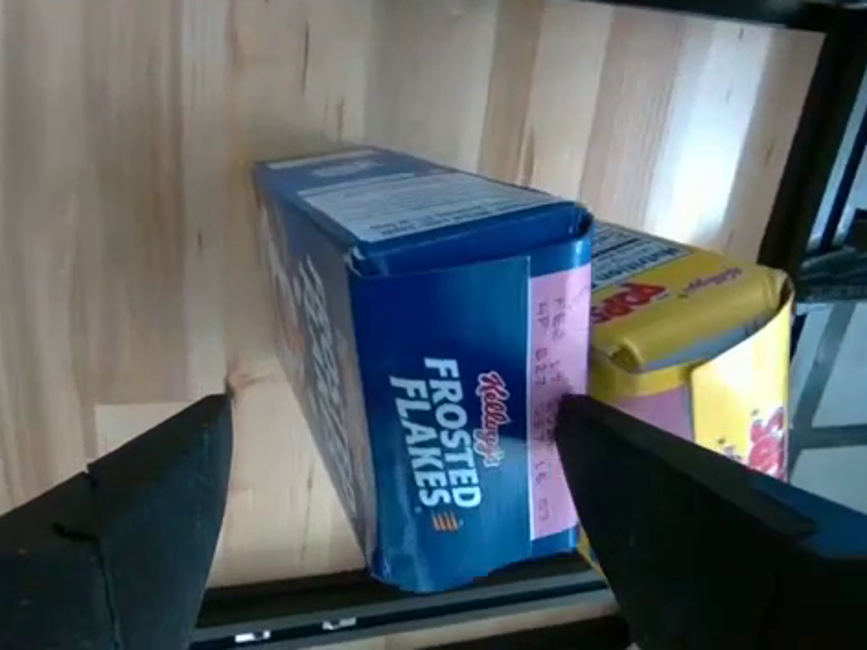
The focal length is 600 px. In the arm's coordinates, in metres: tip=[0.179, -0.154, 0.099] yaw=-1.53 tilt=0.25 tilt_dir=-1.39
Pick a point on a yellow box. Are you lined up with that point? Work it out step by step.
Yellow box: pixel (691, 356)
Spot straight below the gripper: (409, 423)
Offset right in the picture ~ 0.048 m
Offset up in the picture ~ 0.013 m
Picture right, in the arm's axes = (cos(yaw), sin(yaw)) = (cos(-1.53), sin(-1.53)) = (0.041, -0.999)
Picture up, in the arm's axes = (-sin(yaw), cos(yaw)) = (0.999, 0.041)
Move = offset right * picture right + offset up * picture up = 0.048 * (0.041, -0.999) + 0.013 * (0.999, 0.041) = (0.015, -0.047) m
New position = tip + move = (0.179, -0.154) + (0.015, -0.047) = (0.194, -0.201) m
Length of the move = sqrt(0.015**2 + (-0.047)**2) = 0.049 m
Lined up (within 0.02 m)? 0.049 >= 0.02, so no
